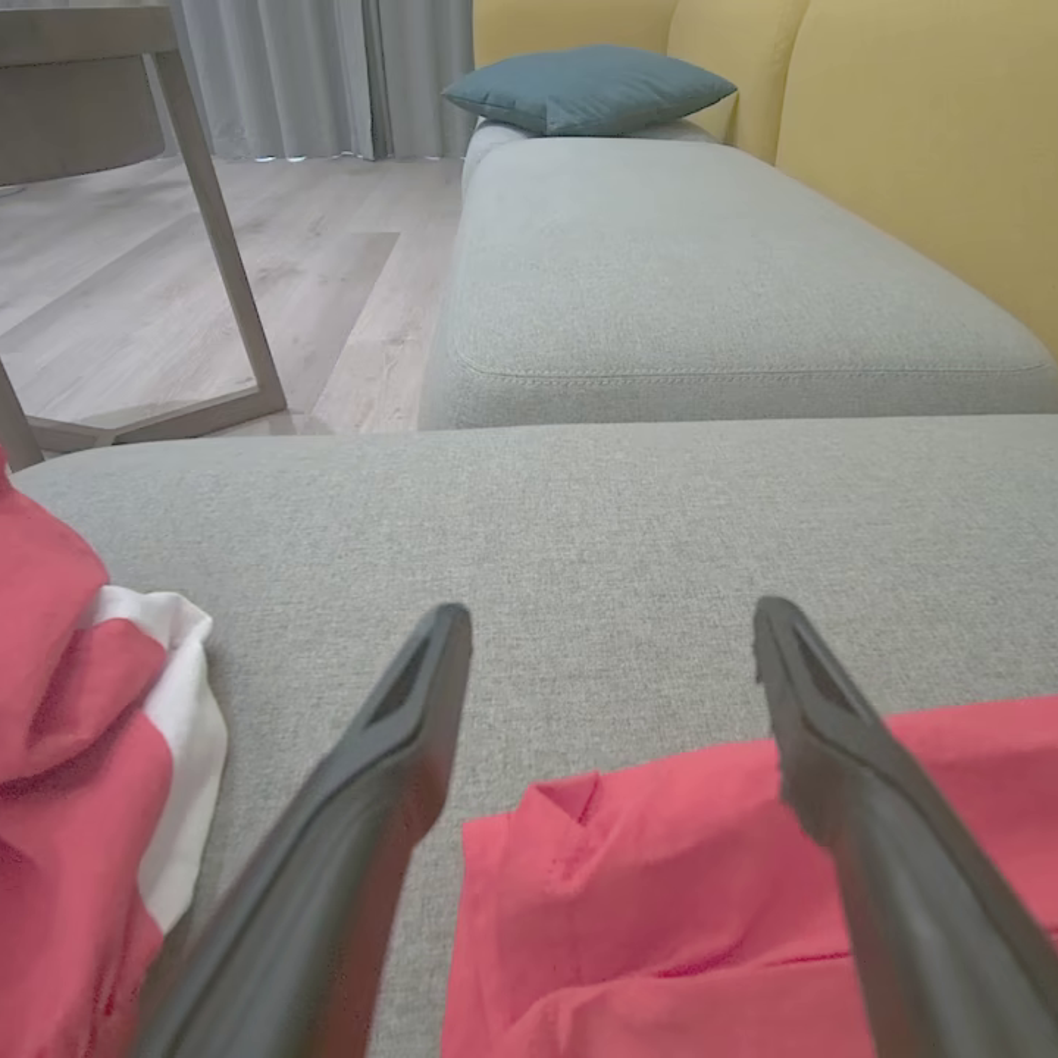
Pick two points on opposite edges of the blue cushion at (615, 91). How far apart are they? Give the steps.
True span ≈ 66.0 cm
Opposite edges: (444, 91), (736, 91)
Apparent span = 736 − 444 = 292 px
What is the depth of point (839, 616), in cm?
26.0
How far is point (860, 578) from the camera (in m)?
0.28
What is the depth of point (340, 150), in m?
3.21
